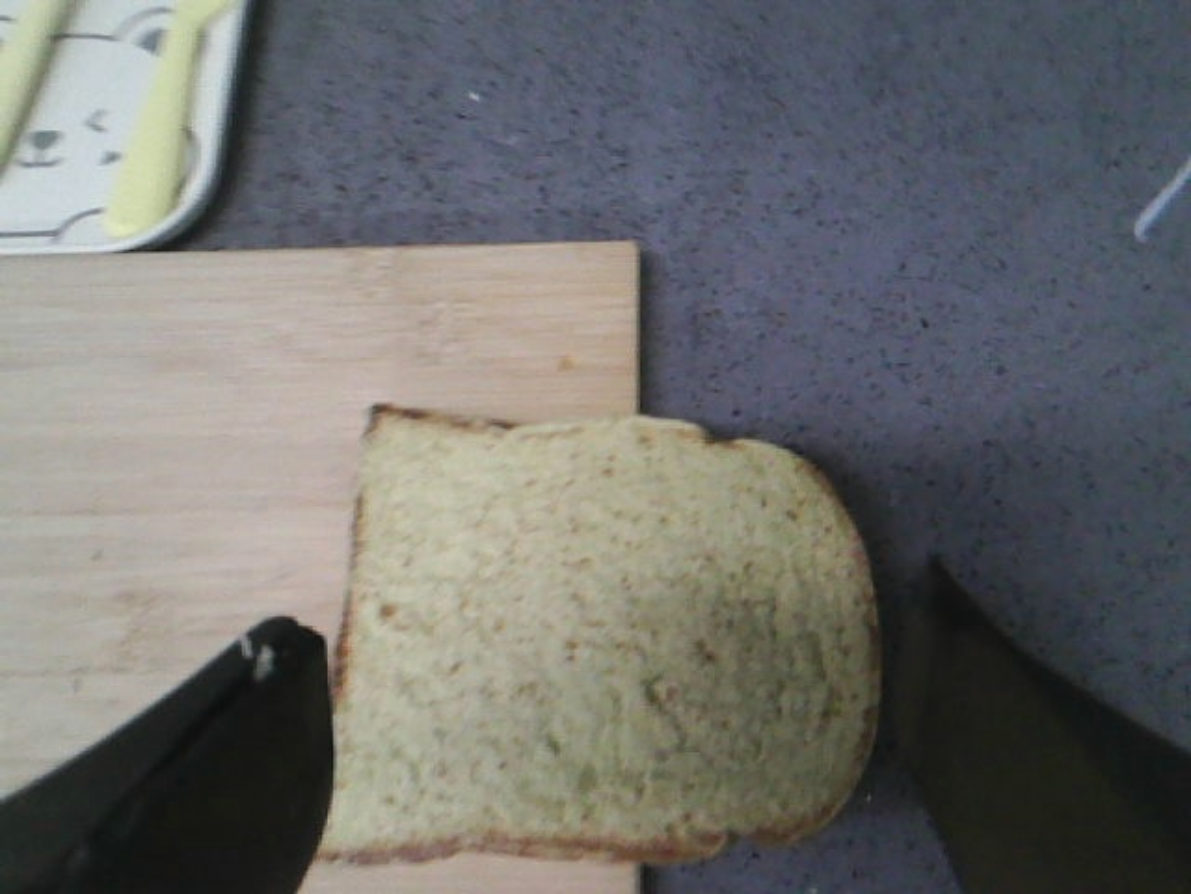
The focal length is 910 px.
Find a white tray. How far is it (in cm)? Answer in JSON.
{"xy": [60, 172], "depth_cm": 33.1}
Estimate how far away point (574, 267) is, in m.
0.293
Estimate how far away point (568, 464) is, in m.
0.263
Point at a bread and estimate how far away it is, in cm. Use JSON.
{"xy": [609, 656], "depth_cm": 24.6}
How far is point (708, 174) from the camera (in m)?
0.322
